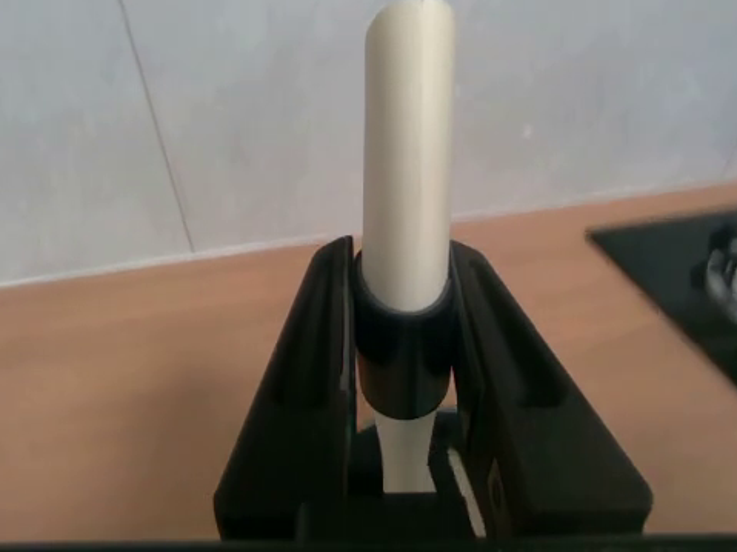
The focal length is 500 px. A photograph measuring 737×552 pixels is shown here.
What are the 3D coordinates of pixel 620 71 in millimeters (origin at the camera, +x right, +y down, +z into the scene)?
(279, -226, 557)

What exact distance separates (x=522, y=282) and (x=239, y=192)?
32.3cm

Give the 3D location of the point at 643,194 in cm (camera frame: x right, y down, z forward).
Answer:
(38.2, -11.3, 70.0)

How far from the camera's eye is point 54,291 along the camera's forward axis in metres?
0.52

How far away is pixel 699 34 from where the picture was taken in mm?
553

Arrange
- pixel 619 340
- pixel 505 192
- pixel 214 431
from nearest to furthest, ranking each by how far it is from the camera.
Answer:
pixel 214 431 < pixel 619 340 < pixel 505 192

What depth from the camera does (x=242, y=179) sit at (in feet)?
1.74

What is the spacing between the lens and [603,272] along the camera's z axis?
22.43 inches

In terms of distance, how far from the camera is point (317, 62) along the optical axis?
1.546ft

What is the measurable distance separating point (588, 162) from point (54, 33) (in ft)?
1.91

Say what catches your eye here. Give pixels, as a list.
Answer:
- cream handle [406,154]

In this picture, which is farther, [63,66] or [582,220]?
[582,220]

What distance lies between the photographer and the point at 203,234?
566mm

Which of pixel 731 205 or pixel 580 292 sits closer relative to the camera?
pixel 580 292

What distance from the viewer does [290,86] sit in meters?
0.48

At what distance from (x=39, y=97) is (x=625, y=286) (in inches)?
23.86

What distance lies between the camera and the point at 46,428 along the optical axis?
0.39 meters

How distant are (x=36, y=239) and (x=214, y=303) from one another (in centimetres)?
20.4
